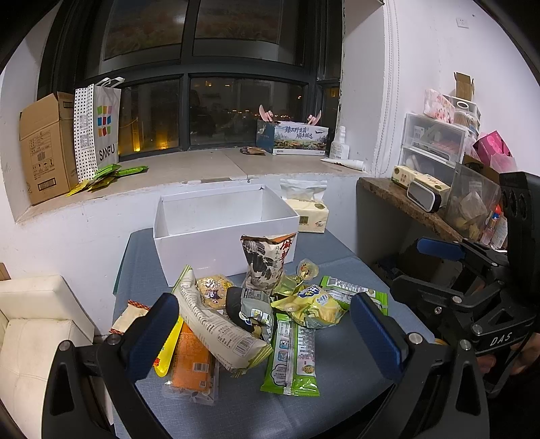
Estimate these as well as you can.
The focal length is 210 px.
Depth comparison between the surface at x=305, y=161 and the surface at x=265, y=389: which is farther?
(A) the surface at x=305, y=161 (B) the surface at x=265, y=389
(A)
For the surface at x=286, y=334 and the surface at x=401, y=221, whose distance to the camera is larger?
(A) the surface at x=286, y=334 (B) the surface at x=401, y=221
(B)
Estimate the camera's range to the surface at x=342, y=185.
(A) 42.7 inches (B) 60.8 inches (C) 30.0 inches
(C)
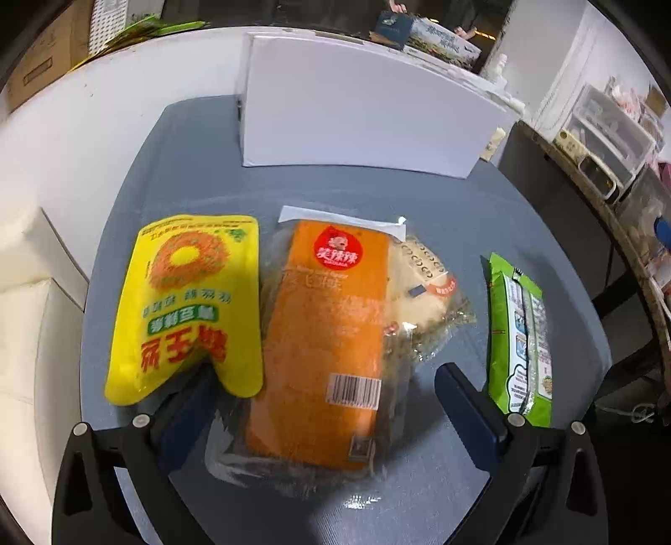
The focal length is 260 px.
Depth comparison between the surface at x=504, y=100 and the surface at x=388, y=161: which is farther?
(A) the surface at x=504, y=100 (B) the surface at x=388, y=161
(A)
For the surface at x=349, y=470 and the surface at x=198, y=107, whose distance to the camera is larger?
(A) the surface at x=349, y=470 (B) the surface at x=198, y=107
(B)
Estimate the camera's range to the surface at x=344, y=338.
(A) 3.1 inches (B) 2.1 inches (C) 4.4 inches
(C)
